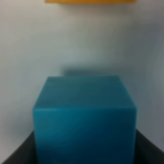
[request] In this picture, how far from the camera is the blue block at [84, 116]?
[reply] about 8.7 centimeters
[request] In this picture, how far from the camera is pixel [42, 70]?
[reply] about 14.1 centimeters
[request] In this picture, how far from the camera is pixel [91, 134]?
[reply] about 8.9 centimeters
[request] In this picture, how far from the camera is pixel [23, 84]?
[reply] about 14.5 centimeters
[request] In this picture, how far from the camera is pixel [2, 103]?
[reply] about 15.0 centimeters
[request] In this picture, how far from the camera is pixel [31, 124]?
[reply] about 15.8 centimeters
